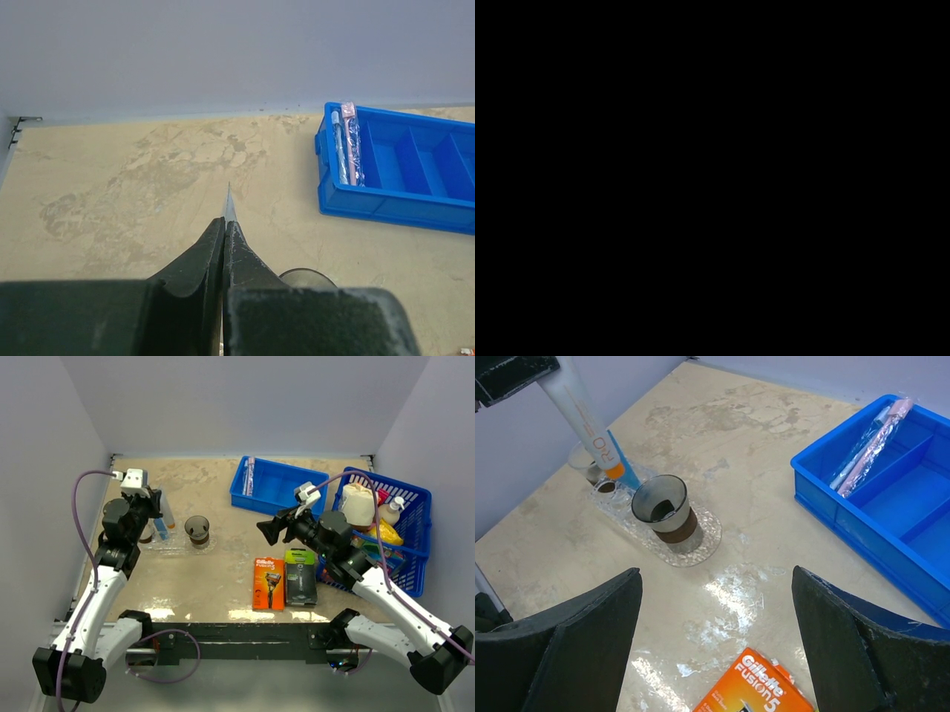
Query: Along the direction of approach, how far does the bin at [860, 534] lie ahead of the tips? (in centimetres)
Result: 16.0 centimeters.
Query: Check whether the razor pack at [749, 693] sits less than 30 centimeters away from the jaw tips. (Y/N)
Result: Y.
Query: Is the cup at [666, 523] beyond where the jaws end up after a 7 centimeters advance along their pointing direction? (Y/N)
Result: Y.
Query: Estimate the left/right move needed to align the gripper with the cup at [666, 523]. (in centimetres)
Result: Left by 6.8 centimeters.
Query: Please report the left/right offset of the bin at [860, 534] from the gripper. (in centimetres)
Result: Right by 18.4 centimeters.
